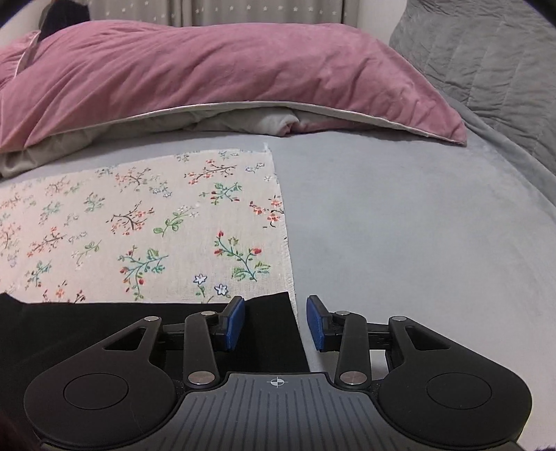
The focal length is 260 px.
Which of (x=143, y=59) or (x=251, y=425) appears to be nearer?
(x=251, y=425)

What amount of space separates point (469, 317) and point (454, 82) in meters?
0.76

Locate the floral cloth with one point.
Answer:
[146, 225]

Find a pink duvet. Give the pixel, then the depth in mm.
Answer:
(215, 79), 307 mm

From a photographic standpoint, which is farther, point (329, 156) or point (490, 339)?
point (329, 156)

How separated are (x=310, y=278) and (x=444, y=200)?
0.18 metres

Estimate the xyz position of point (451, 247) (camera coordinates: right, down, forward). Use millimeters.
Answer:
(134, 6, 172)

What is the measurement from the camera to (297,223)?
17.7cm

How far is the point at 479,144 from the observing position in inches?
15.51

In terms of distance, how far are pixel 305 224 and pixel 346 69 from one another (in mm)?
311

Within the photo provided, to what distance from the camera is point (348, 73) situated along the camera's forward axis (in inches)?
13.10

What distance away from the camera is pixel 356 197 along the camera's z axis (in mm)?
206

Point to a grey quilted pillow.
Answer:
(486, 59)

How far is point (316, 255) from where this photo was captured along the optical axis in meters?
0.16

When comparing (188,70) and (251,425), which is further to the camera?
(188,70)

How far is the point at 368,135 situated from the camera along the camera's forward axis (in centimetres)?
32.4

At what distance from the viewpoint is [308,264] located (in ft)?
0.50

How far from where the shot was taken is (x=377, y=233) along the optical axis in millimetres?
176

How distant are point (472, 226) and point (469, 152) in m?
0.27

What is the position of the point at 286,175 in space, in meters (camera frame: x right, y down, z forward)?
(0.005, -0.056, 0.222)
